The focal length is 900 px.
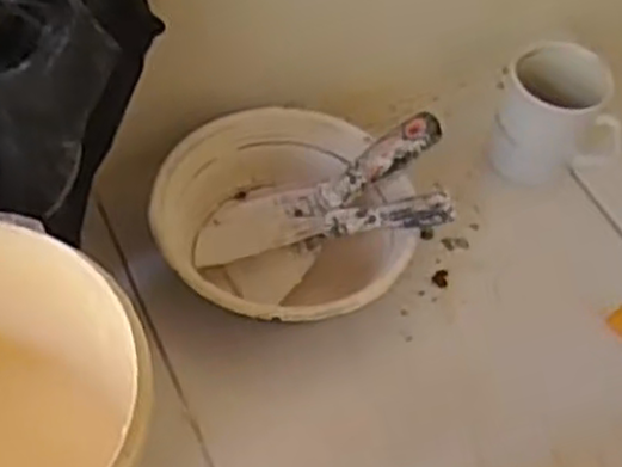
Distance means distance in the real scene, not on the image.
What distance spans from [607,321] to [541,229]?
100mm

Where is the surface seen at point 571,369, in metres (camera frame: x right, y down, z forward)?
(0.203, 0.106, 0.706)

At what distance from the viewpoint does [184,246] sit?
2.234ft

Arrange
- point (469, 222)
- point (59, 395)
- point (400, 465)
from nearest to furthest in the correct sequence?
1. point (59, 395)
2. point (400, 465)
3. point (469, 222)

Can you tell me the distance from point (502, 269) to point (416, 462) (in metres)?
0.195

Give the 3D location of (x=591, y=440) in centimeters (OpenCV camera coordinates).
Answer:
(20.8, 15.3, 66.9)

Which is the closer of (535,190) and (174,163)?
(174,163)

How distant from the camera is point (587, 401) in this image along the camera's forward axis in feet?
2.262

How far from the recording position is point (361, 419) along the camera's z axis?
2.166 ft

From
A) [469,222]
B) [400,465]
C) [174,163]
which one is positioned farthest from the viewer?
[469,222]

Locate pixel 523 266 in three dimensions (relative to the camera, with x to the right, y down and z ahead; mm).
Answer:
(178, 28, 763)

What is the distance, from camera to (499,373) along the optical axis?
0.698 m

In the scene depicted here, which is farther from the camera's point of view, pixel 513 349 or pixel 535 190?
pixel 535 190

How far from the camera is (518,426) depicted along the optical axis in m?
0.671

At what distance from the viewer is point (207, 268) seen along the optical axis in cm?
71.1

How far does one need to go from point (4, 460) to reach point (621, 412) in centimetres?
44.8

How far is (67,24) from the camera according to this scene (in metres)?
0.479

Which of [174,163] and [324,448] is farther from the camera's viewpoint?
[174,163]

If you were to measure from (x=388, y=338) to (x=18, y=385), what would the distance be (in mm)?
284

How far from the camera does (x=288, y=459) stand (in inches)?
24.95

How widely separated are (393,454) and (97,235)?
29.2 cm

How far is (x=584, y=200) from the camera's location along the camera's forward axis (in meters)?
0.808

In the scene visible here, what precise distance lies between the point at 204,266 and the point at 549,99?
1.041 ft
